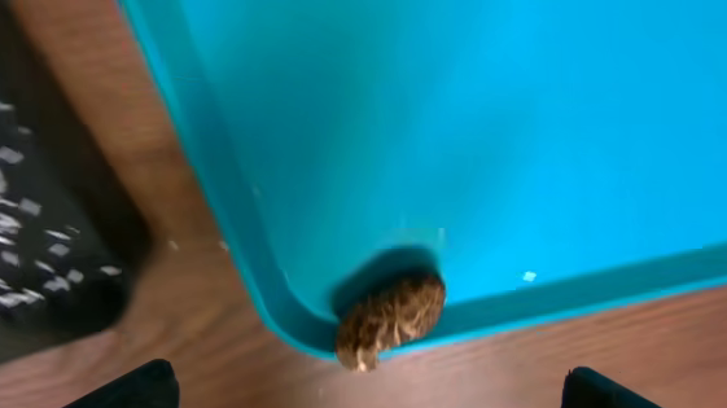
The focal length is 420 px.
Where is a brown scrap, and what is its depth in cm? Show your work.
Location: (390, 317)
Endpoints: (337, 354), (443, 284)
Apparent span = sqrt((443 - 337)^2 + (354 - 284)^2) = 127 px
Physical span: about 6.2 cm
Depth = focal length * physical span / apparent span = 420 * 6.2 / 127 = 20.5 cm
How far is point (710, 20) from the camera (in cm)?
17.2
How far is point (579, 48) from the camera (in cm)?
17.5
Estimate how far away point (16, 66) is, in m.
0.17
